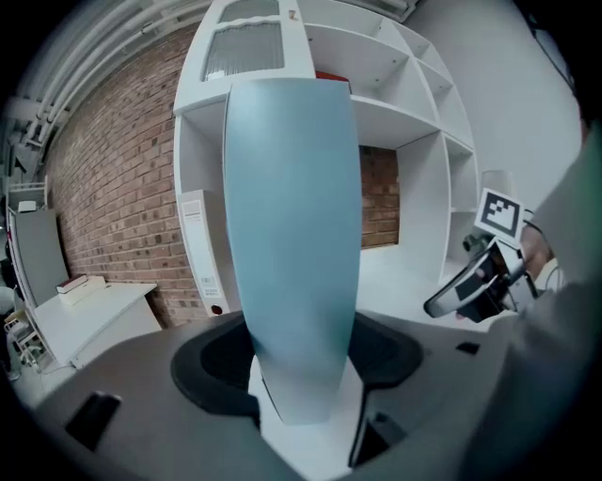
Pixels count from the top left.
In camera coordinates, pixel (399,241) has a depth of 22.2 inches.
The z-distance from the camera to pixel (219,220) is 10.7 inches.
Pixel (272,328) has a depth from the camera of 2.5 inches.
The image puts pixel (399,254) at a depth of 22.6 inches.
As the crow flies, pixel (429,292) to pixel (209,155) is 30.9 inches.
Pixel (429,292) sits 13.6 inches from the camera.
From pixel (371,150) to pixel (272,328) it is 29.0 inches.
